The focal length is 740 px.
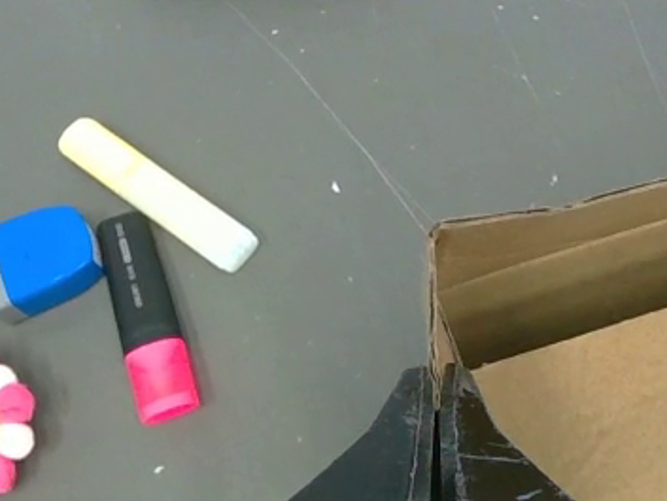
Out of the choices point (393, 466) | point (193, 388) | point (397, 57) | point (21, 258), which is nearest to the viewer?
point (393, 466)

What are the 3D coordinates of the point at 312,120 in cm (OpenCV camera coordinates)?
(-1.0, -6.9, 40.5)

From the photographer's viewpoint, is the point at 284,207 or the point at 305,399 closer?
the point at 305,399

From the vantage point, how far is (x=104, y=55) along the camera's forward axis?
0.437 m

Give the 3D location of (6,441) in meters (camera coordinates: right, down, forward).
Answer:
(-0.140, 0.083, 0.333)

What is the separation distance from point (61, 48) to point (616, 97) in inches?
12.24

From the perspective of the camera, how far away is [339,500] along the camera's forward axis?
8.3 centimetres

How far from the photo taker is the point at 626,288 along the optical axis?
0.567 ft

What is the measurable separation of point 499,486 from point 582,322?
0.339ft

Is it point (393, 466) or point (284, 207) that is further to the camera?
point (284, 207)

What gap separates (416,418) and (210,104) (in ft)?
1.081

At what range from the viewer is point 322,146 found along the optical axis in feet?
1.305

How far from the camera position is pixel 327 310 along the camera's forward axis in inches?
14.13

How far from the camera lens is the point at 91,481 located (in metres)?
0.338

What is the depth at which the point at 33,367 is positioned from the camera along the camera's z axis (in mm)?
364

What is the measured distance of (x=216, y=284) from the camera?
0.371 m

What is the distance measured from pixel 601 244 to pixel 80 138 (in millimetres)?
302

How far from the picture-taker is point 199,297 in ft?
1.211

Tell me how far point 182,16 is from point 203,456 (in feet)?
0.825

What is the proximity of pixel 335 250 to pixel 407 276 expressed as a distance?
3.9 cm

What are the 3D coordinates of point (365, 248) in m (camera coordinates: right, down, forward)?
(0.017, -0.001, 0.370)

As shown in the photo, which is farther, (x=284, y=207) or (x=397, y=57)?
(x=397, y=57)

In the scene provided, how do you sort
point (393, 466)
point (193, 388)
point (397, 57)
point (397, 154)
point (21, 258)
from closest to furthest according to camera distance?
point (393, 466) → point (193, 388) → point (21, 258) → point (397, 154) → point (397, 57)
